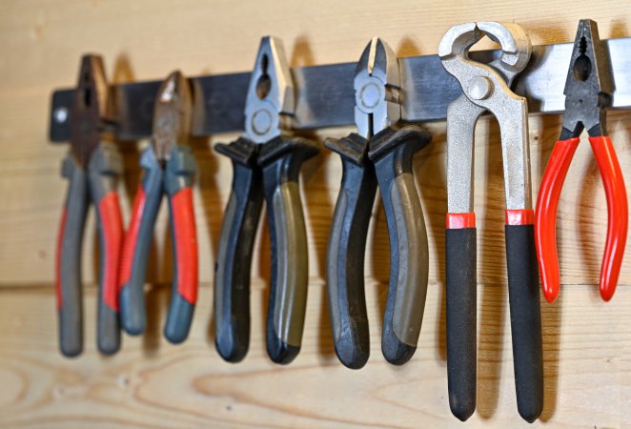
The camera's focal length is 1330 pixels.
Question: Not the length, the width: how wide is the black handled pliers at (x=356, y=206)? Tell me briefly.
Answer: 5.0 cm or so.

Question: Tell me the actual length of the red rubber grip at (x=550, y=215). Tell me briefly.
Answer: 8.6 cm or so.

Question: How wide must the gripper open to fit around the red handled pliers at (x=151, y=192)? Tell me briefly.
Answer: Looks like 3.9 cm.

